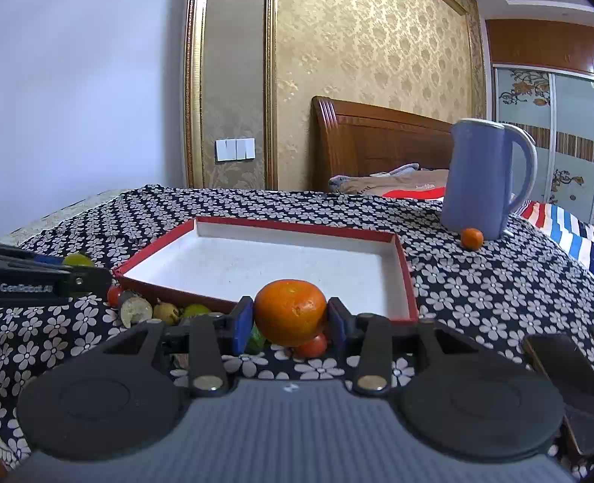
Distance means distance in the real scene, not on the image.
[INFO] point (408,32) distance from point (248,32): 1.275 meters.
[INFO] point (248,32) depth value: 0.965 meters.
[INFO] point (120,290) distance to camera: 0.271 meters.
[INFO] point (168,155)/point (136,200) farther from lens: Point (168,155).
